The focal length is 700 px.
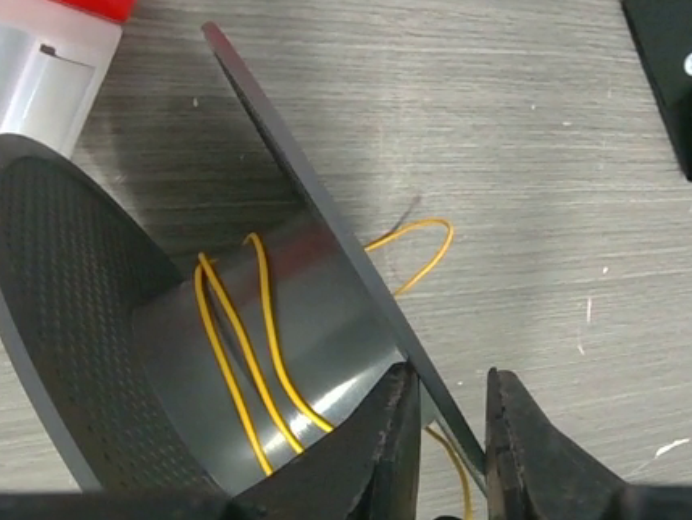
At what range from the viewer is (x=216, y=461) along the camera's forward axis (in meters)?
0.20

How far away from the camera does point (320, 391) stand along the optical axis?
198 millimetres

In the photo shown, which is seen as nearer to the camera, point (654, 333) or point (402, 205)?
point (402, 205)

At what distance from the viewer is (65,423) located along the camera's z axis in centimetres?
14.8

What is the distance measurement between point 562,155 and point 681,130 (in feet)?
0.23

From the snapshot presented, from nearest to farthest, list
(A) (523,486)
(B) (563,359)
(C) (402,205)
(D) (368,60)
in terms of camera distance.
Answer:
1. (A) (523,486)
2. (D) (368,60)
3. (C) (402,205)
4. (B) (563,359)

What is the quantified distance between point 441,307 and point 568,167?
0.320 ft

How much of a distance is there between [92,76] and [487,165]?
0.573 feet

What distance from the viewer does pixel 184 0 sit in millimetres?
277

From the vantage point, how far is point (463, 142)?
1.072ft

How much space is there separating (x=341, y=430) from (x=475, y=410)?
12.02 inches

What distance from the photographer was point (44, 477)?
0.34 metres

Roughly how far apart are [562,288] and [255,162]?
0.18 metres

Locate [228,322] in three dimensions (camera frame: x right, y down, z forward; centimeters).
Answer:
(-3.2, 1.8, 20.1)

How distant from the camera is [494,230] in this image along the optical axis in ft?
1.15

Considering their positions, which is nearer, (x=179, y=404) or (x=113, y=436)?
(x=113, y=436)

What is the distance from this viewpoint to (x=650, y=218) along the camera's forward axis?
1.222 ft

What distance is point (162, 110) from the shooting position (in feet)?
0.95

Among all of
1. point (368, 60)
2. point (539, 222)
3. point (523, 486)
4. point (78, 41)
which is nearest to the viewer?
point (523, 486)

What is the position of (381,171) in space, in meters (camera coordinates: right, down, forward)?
(0.017, -0.040, 0.322)

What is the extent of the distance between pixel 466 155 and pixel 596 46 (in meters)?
0.08

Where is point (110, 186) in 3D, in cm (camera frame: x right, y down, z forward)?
(-9.1, -2.9, 29.6)

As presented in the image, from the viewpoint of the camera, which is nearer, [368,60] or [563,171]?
[368,60]
